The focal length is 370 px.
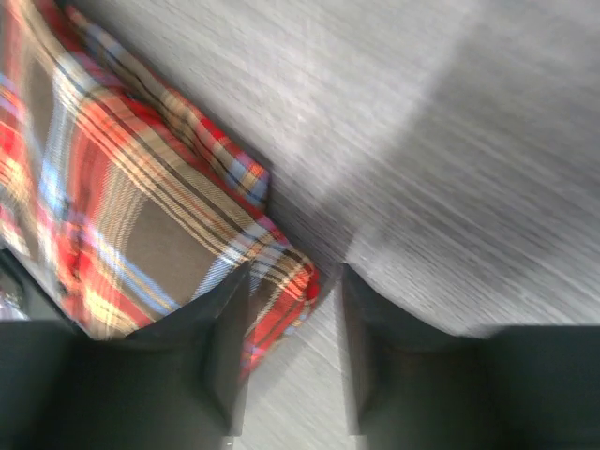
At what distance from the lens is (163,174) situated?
164 mm

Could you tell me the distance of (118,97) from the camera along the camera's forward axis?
0.579 ft

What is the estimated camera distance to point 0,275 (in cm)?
52.1

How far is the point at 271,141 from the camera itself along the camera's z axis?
17.5cm

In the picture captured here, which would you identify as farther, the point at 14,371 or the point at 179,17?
the point at 179,17

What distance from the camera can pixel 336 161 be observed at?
160 millimetres

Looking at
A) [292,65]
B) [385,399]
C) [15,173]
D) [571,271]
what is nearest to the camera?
[385,399]

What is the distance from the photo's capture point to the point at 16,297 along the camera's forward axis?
52.8cm

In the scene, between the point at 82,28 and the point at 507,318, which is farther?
the point at 82,28

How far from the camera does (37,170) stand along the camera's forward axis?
22.5 centimetres

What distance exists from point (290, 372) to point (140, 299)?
10.4 cm

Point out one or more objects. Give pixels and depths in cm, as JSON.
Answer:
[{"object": "shirt", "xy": [123, 216], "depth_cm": 17.6}]

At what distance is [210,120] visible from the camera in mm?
189

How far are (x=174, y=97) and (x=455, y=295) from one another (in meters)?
0.166

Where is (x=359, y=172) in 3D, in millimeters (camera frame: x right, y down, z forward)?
(25, -22, 155)

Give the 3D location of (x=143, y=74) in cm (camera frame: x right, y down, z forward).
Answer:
(-8.5, -8.1, 19.8)

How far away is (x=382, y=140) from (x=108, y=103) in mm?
130

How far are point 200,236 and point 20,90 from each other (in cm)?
16.7
